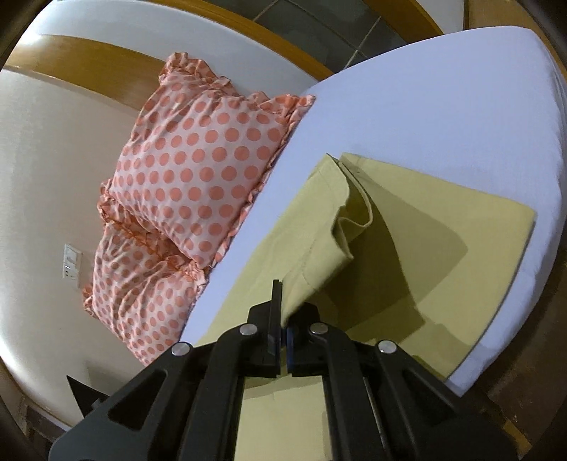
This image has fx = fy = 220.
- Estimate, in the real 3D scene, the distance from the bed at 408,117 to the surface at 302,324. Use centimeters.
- 17.2 cm
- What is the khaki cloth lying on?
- It is lying on a bed covered with a pale blue sheet.
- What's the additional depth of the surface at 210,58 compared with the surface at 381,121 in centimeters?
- 26.8 cm
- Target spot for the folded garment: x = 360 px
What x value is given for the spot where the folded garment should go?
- The given x value is 360 px.
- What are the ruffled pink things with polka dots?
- Pillows
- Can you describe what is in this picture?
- A black gripper is over a partly folded khaki garment on a bed with a pale blue sheet and two polka-dot pillows.
